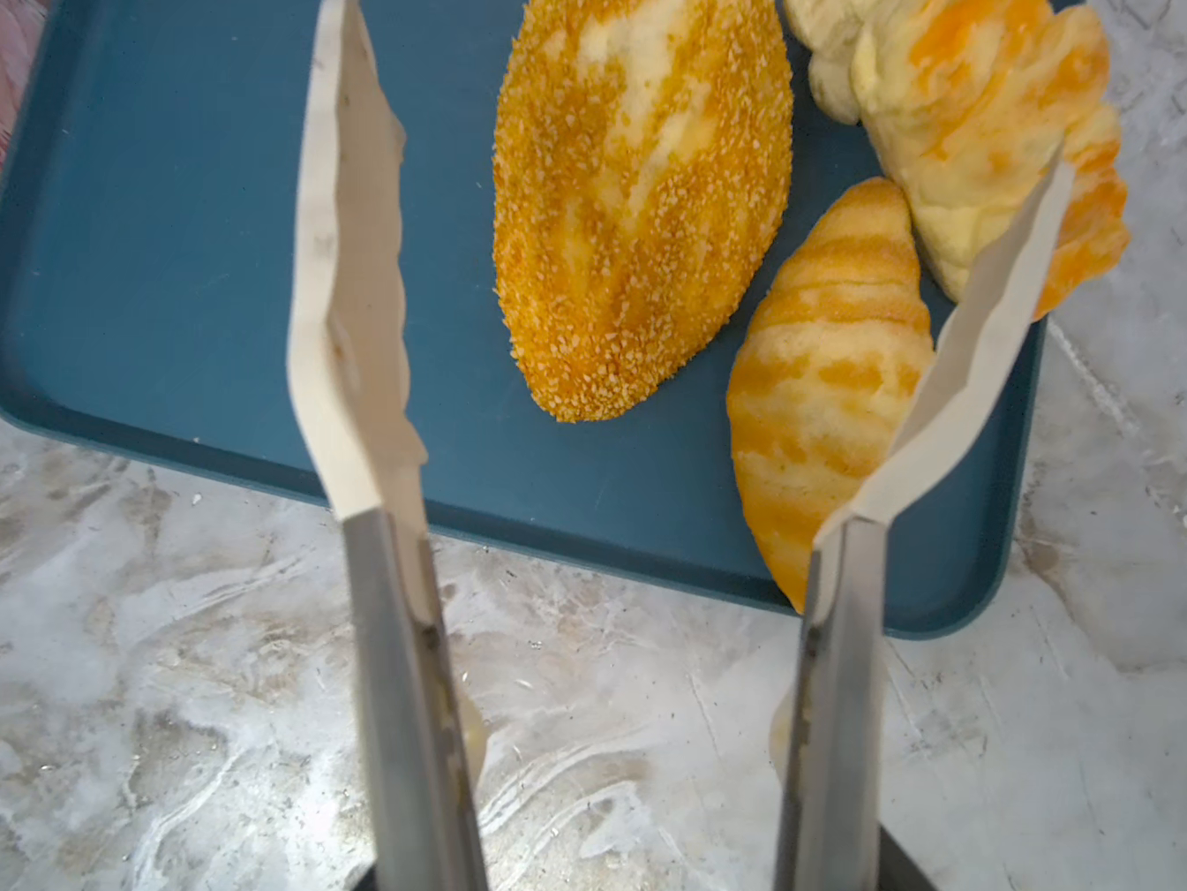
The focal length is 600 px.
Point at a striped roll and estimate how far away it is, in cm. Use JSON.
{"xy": [825, 374], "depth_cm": 18.3}
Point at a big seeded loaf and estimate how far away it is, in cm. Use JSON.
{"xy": [638, 189], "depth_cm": 17.0}
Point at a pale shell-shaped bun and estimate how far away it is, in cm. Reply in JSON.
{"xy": [991, 125], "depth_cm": 17.1}
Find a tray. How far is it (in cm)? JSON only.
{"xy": [175, 245], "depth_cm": 21.9}
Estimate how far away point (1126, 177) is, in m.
0.250
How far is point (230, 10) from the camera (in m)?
0.226
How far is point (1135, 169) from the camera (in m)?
0.251
